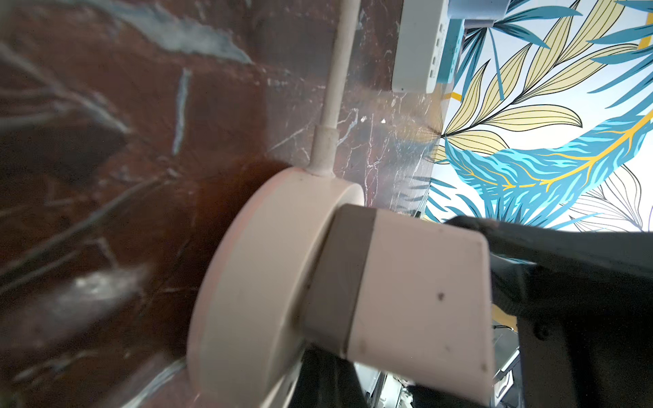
Input: does the camera sit more than 4 in from the socket @ 254,268
[a] No
[b] Yes
Output: [a] No
Input: For this image, is point 510,139 less than 40 in away from the camera?
[a] Yes
[b] No
Output: [a] Yes
Input: Report the depth value at point 248,125.
[a] 1.1 in
[b] 2.3 in
[c] 3.3 in
[d] 1.6 in
Output: [c] 3.3 in
Input: Please report the distance between the lens and point 354,117.
[a] 2.6 in
[b] 6.3 in
[c] 9.8 in
[d] 4.0 in
Output: [b] 6.3 in
Input: Point 339,240 and point 590,345: which is further from the camera?
[a] point 339,240
[b] point 590,345
Output: [b] point 590,345
Input: how far away is point 159,318 from the camera in this shot
[a] 2.9 in
[b] 0.7 in
[c] 6.1 in
[d] 1.4 in
Output: [a] 2.9 in
